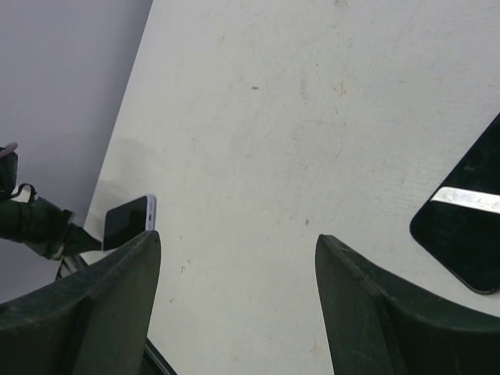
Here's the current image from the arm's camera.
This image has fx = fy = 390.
**How far are the tips of the gripper jaws from the black phone at [496, 212] (centimeters)? No need to be exact. Just the number.**
19

